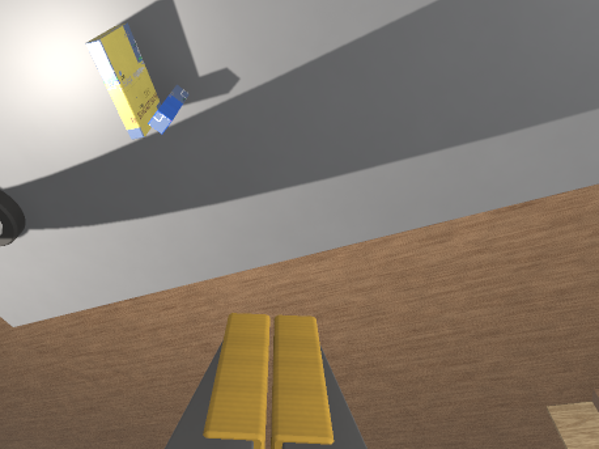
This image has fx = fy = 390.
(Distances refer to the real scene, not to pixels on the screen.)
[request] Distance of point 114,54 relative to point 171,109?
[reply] 0.06 meters
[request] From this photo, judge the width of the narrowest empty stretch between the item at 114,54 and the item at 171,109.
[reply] 0.01 meters
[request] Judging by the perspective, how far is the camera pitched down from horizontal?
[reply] 50 deg
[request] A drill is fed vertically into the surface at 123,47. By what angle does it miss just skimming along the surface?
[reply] 0 deg
